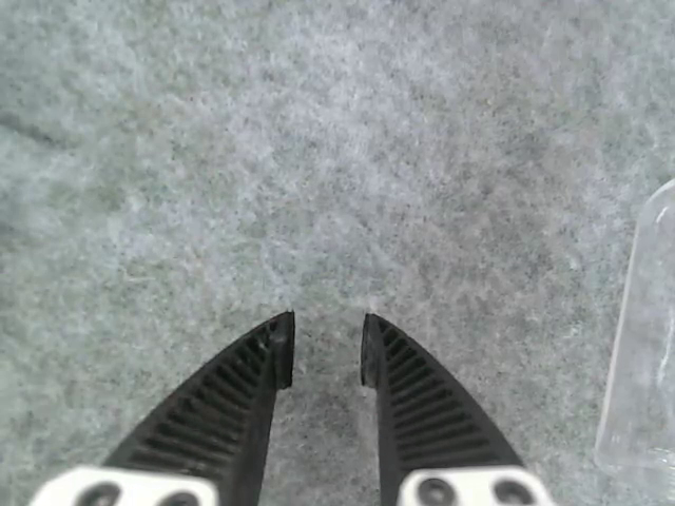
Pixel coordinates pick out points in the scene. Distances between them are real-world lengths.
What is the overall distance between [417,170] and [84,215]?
106mm

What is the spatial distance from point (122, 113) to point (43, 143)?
0.078ft

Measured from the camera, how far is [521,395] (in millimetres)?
170

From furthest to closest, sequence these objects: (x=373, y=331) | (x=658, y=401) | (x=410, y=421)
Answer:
1. (x=658, y=401)
2. (x=373, y=331)
3. (x=410, y=421)

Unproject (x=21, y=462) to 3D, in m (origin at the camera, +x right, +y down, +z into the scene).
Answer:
(-0.092, 0.059, 0.134)

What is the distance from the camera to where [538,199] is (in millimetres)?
176

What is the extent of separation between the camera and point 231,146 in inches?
5.98

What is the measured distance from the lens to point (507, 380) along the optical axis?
0.556ft

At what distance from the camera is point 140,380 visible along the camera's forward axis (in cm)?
14.3

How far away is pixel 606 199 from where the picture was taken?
0.181 m

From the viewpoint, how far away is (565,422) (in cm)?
17.3

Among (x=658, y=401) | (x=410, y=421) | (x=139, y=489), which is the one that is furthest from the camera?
(x=658, y=401)

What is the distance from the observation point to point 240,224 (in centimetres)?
15.1

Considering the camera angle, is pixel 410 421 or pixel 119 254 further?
pixel 119 254

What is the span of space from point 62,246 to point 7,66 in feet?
0.180

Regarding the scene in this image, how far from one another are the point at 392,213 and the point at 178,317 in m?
0.077

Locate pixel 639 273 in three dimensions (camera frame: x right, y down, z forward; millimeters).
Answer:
(111, 7, 181)

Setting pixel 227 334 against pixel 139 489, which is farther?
pixel 227 334

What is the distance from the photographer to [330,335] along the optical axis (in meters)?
0.157

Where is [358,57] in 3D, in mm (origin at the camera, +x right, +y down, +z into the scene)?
(4, -67, 163)

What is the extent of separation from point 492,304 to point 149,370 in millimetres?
115

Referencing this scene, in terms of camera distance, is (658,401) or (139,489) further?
(658,401)

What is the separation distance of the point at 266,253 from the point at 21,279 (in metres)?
0.069
